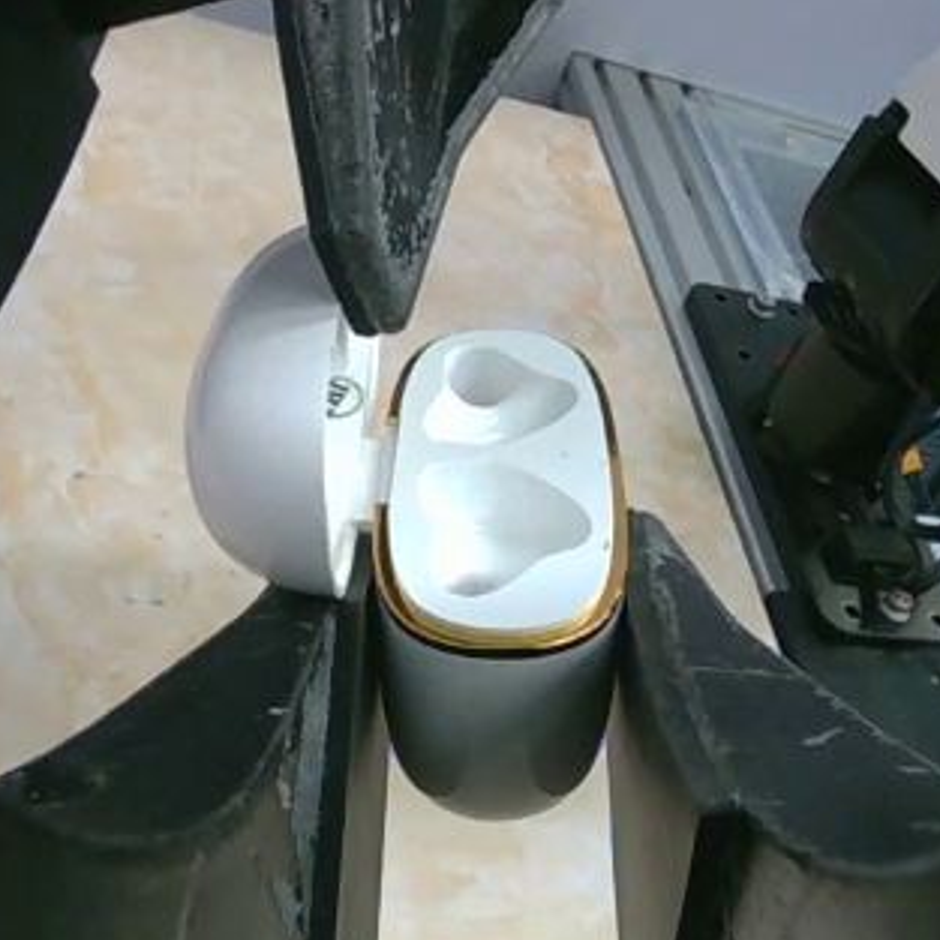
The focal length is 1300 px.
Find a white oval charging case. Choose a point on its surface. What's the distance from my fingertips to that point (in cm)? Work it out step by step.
Where the fingertips would meet: pixel (495, 547), depth ≈ 14.9 cm
White oval charging case: pixel (479, 482), depth ≈ 11.3 cm
Forward = object depth − fingertip depth = 11.3 − 14.9 = -3.6 cm
Right of the fingertips ≈ -0.1 cm
Down from the fingertips ≈ -1.0 cm
Straight-line distance = √(forward² + right² + down²) = √((-3.6)² + (-0.1)² + (-1.0)²) = 3.7 cm
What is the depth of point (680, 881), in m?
0.082
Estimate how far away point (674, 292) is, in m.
0.617
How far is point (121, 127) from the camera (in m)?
0.552
